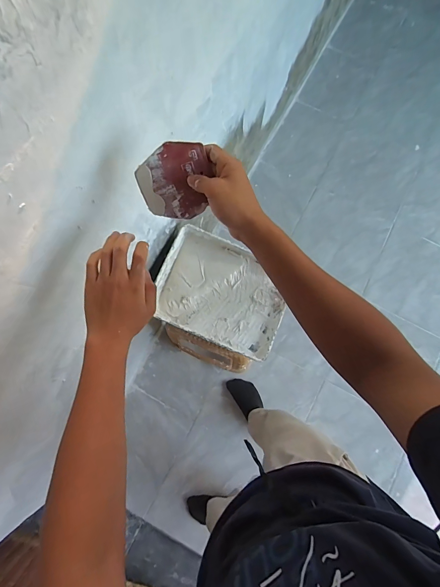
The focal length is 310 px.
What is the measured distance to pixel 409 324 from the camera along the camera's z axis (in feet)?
4.315

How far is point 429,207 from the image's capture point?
1369 mm

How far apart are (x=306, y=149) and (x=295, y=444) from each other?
1.306m

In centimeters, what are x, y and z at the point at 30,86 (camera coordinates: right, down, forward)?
(-17.6, -19.2, 28.4)

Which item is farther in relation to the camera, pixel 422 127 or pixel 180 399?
pixel 422 127

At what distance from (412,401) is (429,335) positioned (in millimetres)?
1225

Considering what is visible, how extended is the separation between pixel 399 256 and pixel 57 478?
144.7 cm

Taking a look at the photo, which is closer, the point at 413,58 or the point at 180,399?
the point at 180,399

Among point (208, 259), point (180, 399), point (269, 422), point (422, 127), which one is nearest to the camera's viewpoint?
point (269, 422)

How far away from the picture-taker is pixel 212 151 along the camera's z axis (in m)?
0.387

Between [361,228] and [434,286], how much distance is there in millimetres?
408

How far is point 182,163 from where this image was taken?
39.6cm

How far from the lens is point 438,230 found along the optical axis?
4.443 feet

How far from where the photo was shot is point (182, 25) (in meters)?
0.447

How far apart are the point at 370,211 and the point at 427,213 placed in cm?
25.5

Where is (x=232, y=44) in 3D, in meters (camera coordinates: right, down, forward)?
(0.026, -0.508, 0.625)

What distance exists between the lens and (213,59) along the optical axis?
0.580 metres

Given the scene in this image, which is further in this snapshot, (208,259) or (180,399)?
(180,399)

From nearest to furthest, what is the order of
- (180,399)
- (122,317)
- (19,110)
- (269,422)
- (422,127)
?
(19,110) < (122,317) < (269,422) < (180,399) < (422,127)

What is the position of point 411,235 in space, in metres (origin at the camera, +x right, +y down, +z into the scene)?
(0.844, -0.257, 1.355)

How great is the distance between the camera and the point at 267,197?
4.716ft

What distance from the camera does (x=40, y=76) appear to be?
289 mm

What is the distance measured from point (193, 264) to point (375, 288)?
86.9 centimetres
